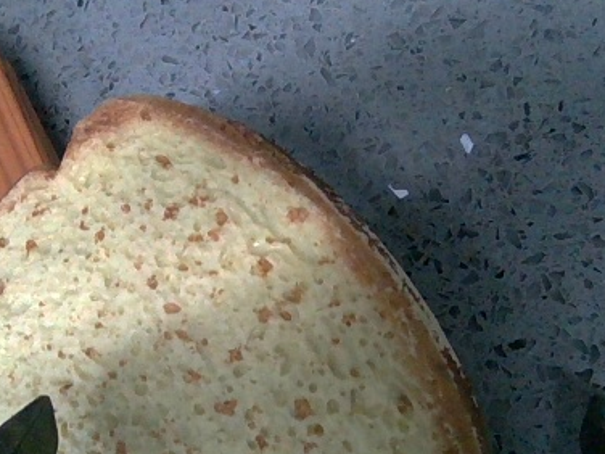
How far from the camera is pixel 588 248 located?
0.116 meters

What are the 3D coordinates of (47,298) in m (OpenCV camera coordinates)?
(-0.044, 0.012, 0.106)

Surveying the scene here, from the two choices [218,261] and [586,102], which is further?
[586,102]

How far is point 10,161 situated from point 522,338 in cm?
12.2

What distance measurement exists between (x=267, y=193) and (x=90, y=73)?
0.268 feet

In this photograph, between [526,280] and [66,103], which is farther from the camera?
[66,103]

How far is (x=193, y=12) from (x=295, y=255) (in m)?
0.080

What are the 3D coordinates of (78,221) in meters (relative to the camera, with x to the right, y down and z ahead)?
(-0.038, -0.001, 0.105)

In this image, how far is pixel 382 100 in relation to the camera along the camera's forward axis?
0.131m

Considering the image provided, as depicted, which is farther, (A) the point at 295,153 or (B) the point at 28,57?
(B) the point at 28,57

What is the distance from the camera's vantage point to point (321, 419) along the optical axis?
8.8cm

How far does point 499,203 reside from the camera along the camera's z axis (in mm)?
122

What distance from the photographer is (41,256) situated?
0.108m

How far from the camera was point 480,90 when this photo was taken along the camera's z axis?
0.413ft

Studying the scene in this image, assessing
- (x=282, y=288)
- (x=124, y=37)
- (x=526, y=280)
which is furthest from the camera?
(x=124, y=37)

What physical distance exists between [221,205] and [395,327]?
1.23 inches

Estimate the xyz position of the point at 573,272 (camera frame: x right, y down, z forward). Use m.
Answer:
(0.048, 0.008, 0.116)

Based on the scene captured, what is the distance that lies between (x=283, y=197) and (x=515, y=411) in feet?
0.195

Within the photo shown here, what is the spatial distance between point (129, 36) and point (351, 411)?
10.7cm

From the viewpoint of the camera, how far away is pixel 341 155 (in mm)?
132

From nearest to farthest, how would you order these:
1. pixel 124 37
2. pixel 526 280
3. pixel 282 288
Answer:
1. pixel 282 288
2. pixel 526 280
3. pixel 124 37

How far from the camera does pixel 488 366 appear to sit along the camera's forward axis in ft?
0.386

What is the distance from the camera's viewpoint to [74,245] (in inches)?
4.14
